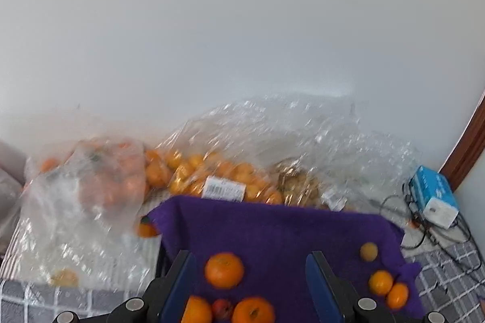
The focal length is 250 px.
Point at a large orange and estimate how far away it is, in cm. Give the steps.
Position in the image: (224, 268)
Endpoints: (204, 270), (244, 270)
Span in the image = 244 - 204 = 40 px
Actual span ≈ 4.3 cm
Distance from the camera = focal length · actual span / span in the image = 250 · 4.3 / 40 = 26.9 cm
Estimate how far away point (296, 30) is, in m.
0.30
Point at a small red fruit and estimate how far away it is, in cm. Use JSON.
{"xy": [222, 307], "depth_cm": 22.9}
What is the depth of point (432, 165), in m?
0.55
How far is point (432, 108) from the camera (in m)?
0.42
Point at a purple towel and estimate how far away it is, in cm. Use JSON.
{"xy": [273, 239], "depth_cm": 32.9}
